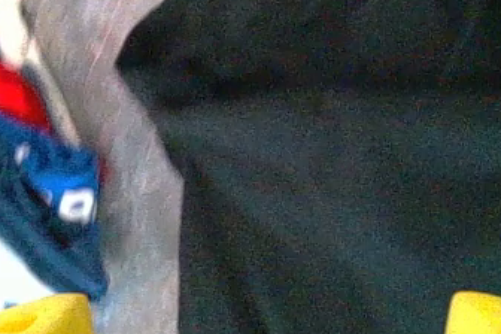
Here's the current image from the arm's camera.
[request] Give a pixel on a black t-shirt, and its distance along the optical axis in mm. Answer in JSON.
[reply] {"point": [425, 166], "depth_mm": 207}
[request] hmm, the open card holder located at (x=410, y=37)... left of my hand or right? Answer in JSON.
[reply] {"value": null}
